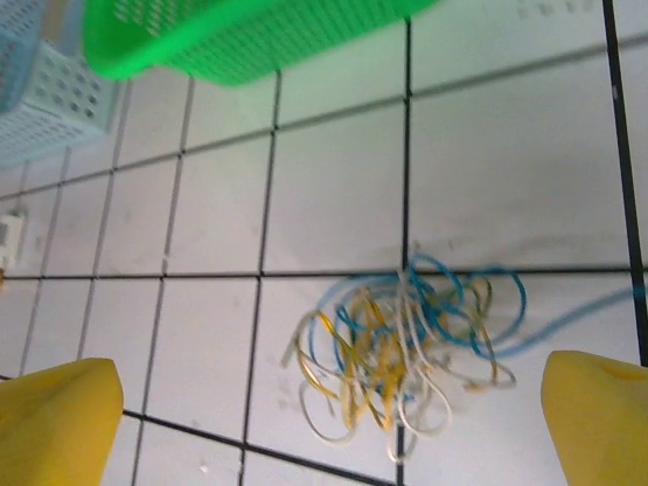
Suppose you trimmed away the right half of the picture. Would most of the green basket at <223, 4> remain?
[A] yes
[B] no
A
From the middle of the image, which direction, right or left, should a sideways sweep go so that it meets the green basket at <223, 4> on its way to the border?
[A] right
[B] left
B
